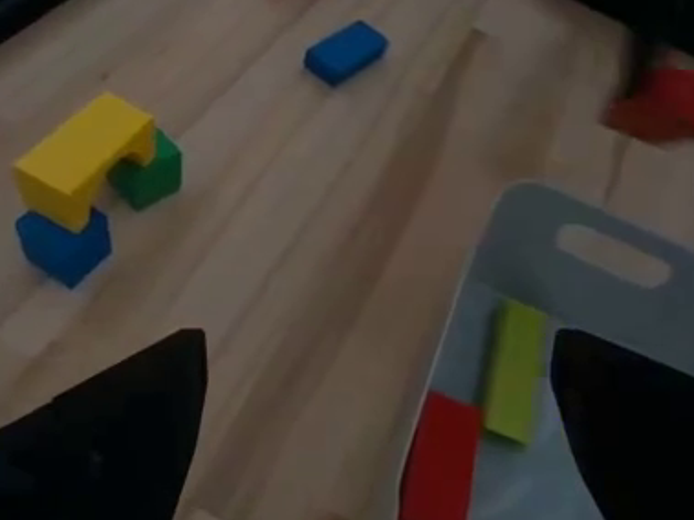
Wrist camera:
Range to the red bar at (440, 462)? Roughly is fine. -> 26 centimetres
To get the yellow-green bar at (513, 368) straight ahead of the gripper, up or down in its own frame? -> down
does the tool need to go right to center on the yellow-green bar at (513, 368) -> yes
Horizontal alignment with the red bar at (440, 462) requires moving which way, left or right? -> right
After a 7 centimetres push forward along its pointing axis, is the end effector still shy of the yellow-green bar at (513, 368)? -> yes
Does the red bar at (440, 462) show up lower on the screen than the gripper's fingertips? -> yes
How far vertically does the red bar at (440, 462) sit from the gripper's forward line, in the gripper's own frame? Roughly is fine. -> down: 12 centimetres
